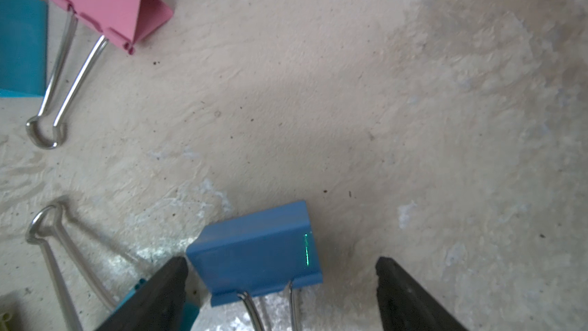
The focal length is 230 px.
(1) Gripper shoves the teal metal binder clip sideways, camera view: which way does it go, left or right?
1: left 2: right
Solution: 1
(2) Going by the picture, should the teal metal binder clip be shifted left or right to make it more off-centre?
1: right 2: left
Solution: 2
